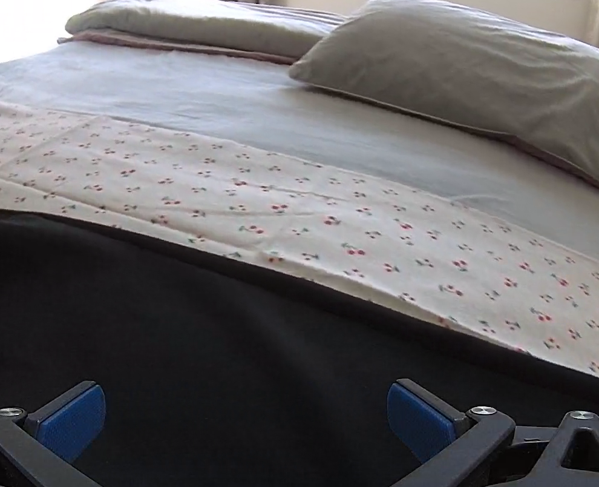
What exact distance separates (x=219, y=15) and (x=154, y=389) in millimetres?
1003

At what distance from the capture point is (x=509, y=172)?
21.27 inches

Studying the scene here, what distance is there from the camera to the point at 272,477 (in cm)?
17.7

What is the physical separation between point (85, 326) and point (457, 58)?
2.136ft

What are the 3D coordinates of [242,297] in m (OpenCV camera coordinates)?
(-0.034, 0.032, 0.269)

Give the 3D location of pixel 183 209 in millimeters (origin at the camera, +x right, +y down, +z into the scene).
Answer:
(-94, -28, 360)

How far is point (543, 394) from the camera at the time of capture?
230 millimetres

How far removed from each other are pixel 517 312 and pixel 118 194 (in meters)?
0.338

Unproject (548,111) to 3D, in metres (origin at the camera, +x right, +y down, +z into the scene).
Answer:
(0.371, -0.199, 0.577)

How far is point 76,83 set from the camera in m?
0.695

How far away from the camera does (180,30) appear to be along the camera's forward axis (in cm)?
97.4

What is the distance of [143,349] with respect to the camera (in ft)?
0.741

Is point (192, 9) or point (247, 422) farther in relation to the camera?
point (192, 9)

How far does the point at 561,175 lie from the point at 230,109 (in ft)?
1.567

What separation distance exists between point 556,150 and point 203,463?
618 millimetres

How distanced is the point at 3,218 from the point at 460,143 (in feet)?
1.824

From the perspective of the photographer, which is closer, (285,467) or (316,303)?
(285,467)

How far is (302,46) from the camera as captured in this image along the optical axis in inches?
35.00

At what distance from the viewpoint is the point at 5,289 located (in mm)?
245

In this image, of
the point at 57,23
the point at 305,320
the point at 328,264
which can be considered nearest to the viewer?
the point at 305,320

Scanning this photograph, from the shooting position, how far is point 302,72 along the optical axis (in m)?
0.734

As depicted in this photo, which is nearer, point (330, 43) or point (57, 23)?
point (330, 43)

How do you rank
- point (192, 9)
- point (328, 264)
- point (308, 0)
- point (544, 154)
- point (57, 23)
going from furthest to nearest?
point (308, 0) → point (57, 23) → point (192, 9) → point (544, 154) → point (328, 264)
